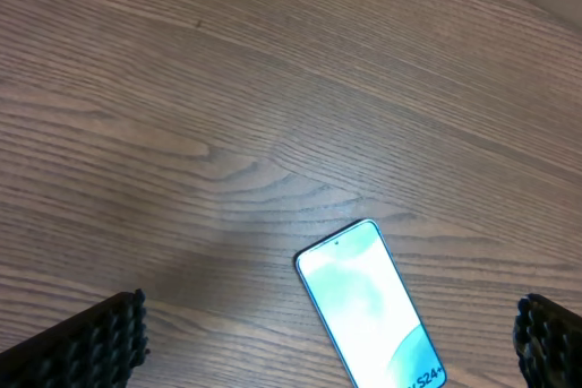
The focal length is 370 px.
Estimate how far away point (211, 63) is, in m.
0.30
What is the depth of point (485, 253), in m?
0.34
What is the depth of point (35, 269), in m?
0.25
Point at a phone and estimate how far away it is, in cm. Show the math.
Pixel: (347, 269)
Edge pixels: (331, 336), (410, 299)
Span in pixels = sqrt((410 - 331)^2 + (336 - 299)^2) = 87 px
True span ≈ 7.2 cm
Depth = focal length * true span / span in pixels = 370 * 7.2 / 87 = 30.6 cm
